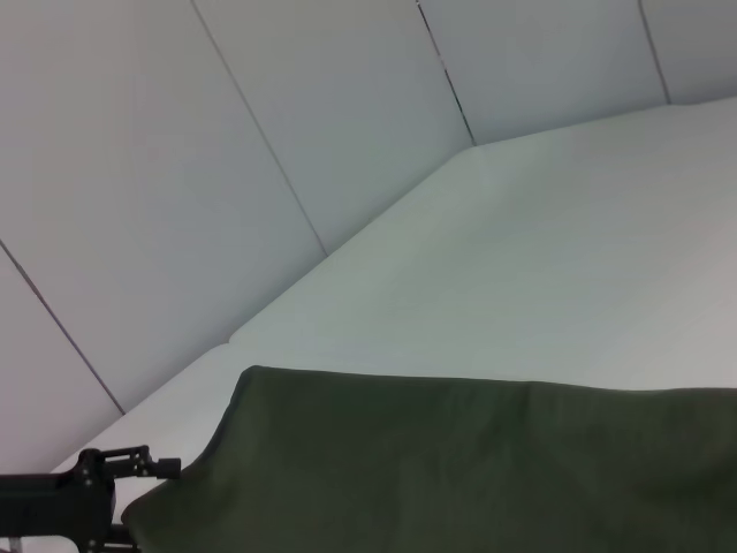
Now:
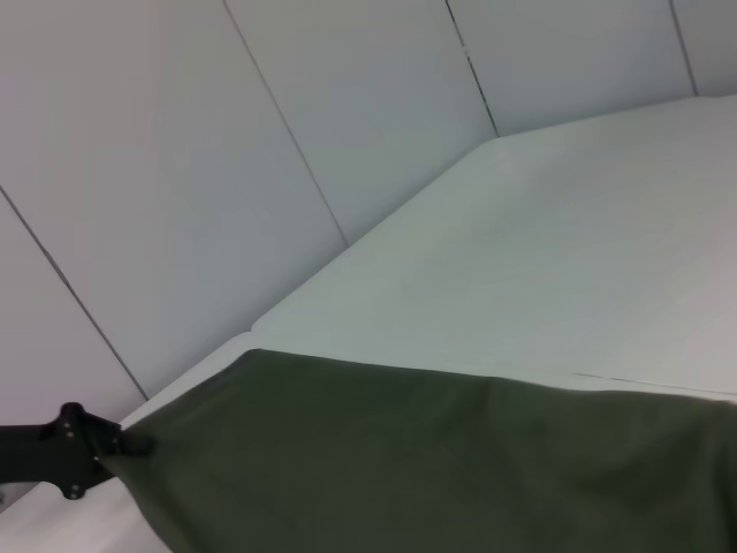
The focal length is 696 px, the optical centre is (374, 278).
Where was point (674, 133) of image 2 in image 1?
[648, 140]
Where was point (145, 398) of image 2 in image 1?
[121, 411]
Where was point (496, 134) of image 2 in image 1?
[473, 143]
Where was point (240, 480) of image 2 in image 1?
[218, 495]
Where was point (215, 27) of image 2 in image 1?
[190, 36]
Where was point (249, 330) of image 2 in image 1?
[227, 341]
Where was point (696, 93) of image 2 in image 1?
[669, 102]
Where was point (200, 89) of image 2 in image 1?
[175, 99]
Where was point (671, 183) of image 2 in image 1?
[646, 190]
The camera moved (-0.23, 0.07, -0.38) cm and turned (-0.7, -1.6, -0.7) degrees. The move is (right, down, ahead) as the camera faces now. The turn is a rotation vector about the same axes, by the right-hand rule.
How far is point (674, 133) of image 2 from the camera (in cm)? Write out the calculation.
Match in image 1: (648, 140)
Lens distortion: small
With the camera's turn undone = (648, 140) rotated by (0.7, 1.6, 0.7) degrees = (673, 133)
Parallax in x = 673 − 674 = -1 px, too small to triangulate
Depth ≈ 89.4 cm
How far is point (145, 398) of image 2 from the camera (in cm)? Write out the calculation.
Match in image 1: (121, 411)
Lens distortion: small
With the camera's turn undone = (121, 411) rotated by (0.7, 1.6, 0.7) degrees = (142, 398)
Parallax in x = 142 − 145 = -3 px, too small to triangulate
Depth ≈ 95.3 cm
